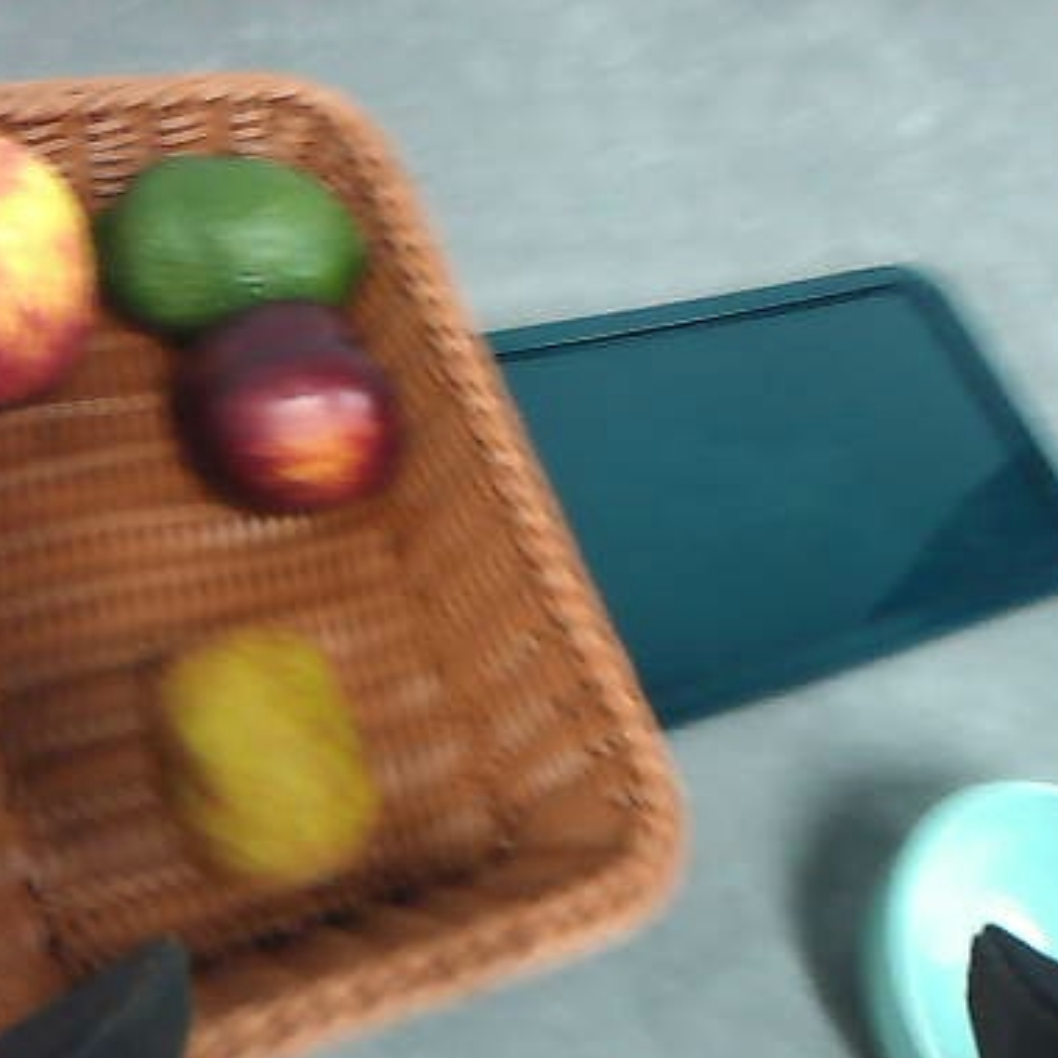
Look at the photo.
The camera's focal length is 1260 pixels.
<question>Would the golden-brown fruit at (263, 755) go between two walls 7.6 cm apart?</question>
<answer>Yes.</answer>
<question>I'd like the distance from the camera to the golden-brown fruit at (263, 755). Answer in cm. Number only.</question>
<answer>32.0</answer>
